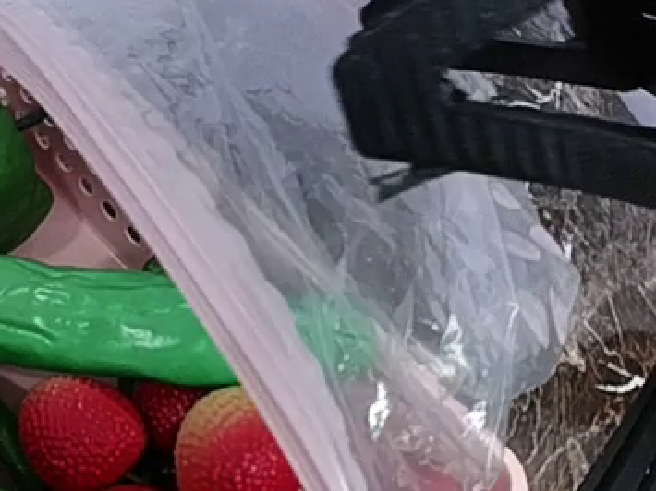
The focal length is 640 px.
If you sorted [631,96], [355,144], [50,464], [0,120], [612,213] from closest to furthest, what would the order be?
[355,144] < [50,464] < [0,120] < [612,213] < [631,96]

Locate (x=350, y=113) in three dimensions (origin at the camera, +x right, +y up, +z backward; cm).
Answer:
(0.3, 1.9, -8.8)

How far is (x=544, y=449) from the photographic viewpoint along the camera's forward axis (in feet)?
1.085

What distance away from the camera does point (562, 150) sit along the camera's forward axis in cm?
8.1

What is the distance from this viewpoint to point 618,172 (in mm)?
80

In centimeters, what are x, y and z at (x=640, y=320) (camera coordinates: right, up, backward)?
(23.2, -5.5, -43.1)

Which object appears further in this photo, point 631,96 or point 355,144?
point 631,96

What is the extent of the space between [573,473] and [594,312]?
0.121m

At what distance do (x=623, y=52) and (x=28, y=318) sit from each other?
184 mm

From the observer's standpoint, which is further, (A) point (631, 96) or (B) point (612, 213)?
(A) point (631, 96)

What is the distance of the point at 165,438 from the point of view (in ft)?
0.593

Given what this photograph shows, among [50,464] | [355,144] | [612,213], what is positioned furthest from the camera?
[612,213]

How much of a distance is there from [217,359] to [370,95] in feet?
0.375

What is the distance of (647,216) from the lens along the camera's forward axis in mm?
504

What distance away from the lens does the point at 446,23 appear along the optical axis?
0.078 metres

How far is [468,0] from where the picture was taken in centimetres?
7.5

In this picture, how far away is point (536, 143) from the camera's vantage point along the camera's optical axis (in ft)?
0.269

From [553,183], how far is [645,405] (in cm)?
37.9

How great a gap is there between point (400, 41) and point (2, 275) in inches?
5.76

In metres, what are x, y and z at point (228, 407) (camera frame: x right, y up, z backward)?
(-0.028, -0.045, -0.171)

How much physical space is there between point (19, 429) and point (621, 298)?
404 mm

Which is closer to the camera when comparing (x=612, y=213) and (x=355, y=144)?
(x=355, y=144)

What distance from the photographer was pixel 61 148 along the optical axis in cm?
24.6
